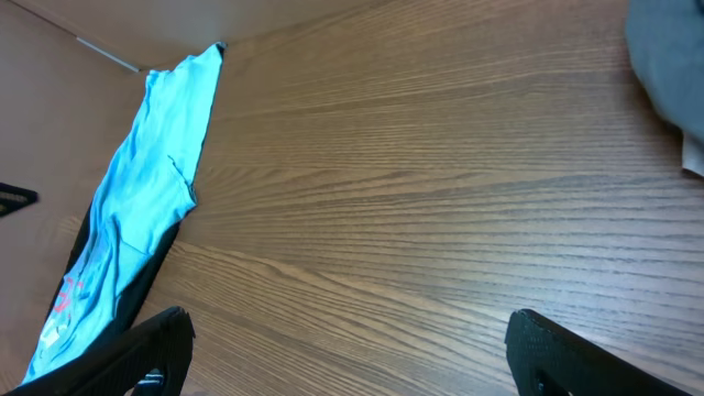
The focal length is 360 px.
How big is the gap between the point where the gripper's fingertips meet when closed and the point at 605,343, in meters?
0.240

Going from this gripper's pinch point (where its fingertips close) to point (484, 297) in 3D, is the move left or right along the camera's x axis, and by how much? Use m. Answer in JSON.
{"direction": "right", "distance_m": 0.112}

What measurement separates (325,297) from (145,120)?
1.874 ft

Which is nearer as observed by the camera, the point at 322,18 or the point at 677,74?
the point at 677,74

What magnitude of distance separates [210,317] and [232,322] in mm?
42

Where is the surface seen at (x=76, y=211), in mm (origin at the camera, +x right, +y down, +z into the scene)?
(-603, 34, 782)

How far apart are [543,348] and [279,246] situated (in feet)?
1.232

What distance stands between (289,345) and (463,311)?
18.7 cm

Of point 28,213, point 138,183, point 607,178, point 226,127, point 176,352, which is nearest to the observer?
point 176,352

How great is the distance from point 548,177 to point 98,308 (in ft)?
2.156

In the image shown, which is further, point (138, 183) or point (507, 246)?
point (138, 183)

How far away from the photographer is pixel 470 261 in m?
0.309

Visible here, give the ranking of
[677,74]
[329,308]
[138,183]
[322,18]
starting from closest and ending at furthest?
[677,74] → [329,308] → [322,18] → [138,183]

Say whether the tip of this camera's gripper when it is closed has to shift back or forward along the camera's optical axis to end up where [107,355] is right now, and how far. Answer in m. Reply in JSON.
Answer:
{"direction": "back", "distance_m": 0.030}

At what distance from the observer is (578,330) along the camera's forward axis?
9.95 inches

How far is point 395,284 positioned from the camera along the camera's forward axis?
0.337 metres

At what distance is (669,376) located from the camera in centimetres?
22.2

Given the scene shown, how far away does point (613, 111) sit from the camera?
11.38 inches

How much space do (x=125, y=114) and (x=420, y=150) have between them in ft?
2.497

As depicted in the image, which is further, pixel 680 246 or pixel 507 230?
pixel 507 230

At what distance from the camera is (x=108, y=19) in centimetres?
68.5

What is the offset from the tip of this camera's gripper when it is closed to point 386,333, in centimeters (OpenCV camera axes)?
(3.5, 9.1, 23.0)

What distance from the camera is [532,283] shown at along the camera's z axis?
278 mm

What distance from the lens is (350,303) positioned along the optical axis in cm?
35.5

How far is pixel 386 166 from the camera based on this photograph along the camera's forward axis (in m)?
0.389

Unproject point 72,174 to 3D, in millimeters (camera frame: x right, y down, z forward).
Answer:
(-649, -51, 828)

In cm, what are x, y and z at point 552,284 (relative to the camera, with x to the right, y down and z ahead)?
(15.6, 6.7, 27.1)
